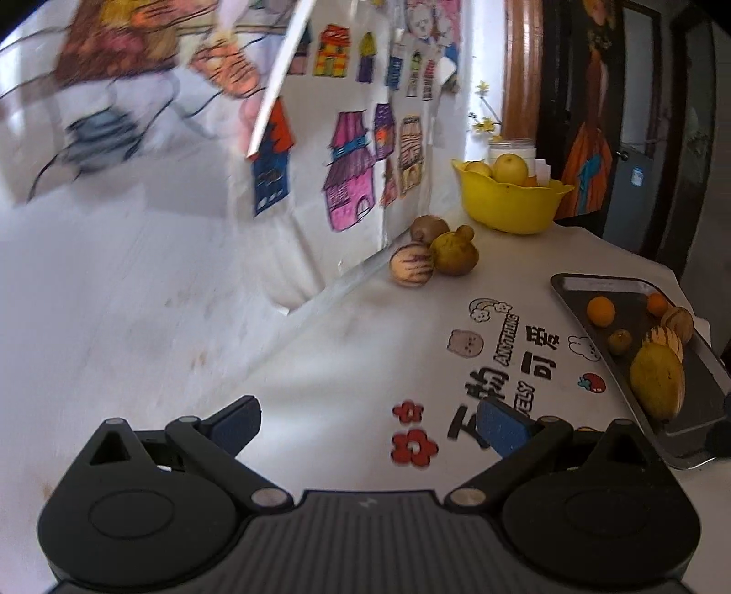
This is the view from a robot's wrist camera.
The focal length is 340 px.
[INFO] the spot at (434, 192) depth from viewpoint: 51 cm.
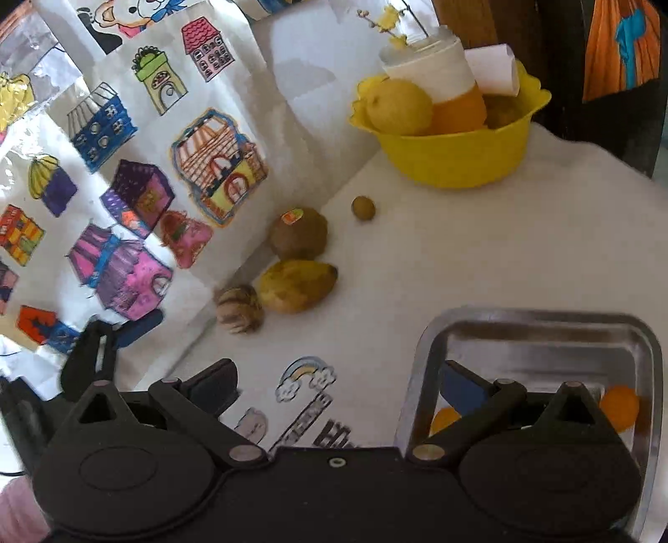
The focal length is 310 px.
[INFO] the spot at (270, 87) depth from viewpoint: 26 cm.
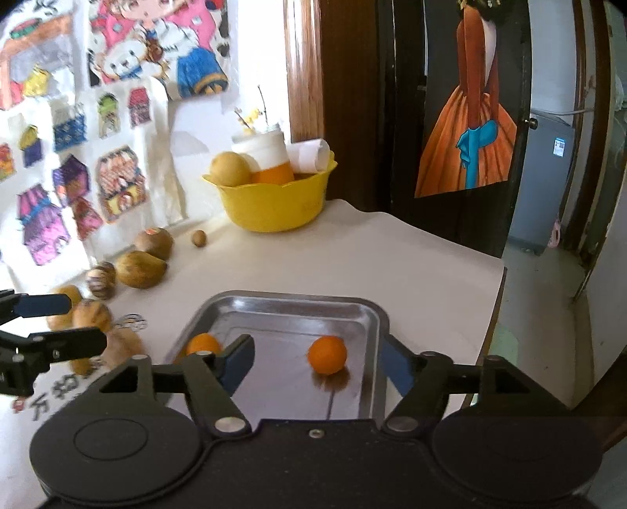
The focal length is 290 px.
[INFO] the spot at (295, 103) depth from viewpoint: 47 cm.
